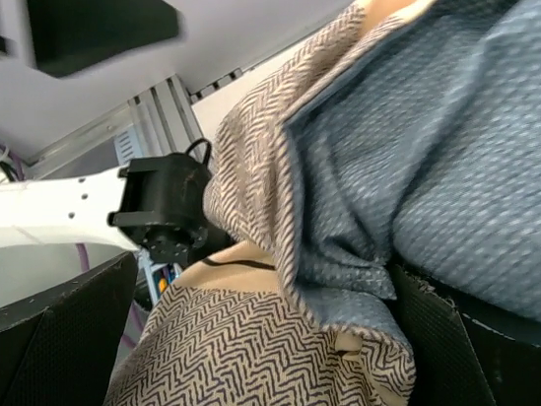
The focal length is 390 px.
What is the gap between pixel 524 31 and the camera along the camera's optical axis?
8.9cm

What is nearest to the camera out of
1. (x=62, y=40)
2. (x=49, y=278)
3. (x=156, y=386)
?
(x=156, y=386)

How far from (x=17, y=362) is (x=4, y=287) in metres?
0.523

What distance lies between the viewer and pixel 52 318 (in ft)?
0.287

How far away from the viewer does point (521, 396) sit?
0.218 feet

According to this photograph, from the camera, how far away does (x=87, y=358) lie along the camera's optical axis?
0.105 m

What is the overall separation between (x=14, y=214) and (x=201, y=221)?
0.555 ft

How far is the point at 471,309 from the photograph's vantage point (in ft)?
0.293

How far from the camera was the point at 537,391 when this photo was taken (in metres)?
0.063

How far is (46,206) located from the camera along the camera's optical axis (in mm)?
332

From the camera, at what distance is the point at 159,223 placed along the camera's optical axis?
0.303 m

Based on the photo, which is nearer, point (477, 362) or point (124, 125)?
point (477, 362)

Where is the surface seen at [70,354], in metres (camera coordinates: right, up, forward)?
(-0.051, -0.038, 0.096)

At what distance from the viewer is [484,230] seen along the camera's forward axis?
8.5 centimetres

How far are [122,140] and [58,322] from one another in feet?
1.709

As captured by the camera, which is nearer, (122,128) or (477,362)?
(477,362)

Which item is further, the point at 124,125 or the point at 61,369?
the point at 124,125

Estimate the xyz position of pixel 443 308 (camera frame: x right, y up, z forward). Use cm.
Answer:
(4.3, -2.6, 9.4)

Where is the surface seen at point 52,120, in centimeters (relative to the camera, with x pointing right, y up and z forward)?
(-33.6, 12.7, 58.5)

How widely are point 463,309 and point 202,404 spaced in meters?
0.072

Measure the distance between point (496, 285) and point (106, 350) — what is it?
0.110m

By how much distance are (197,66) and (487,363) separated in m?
0.599

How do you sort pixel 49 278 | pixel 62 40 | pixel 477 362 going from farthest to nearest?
1. pixel 49 278
2. pixel 62 40
3. pixel 477 362
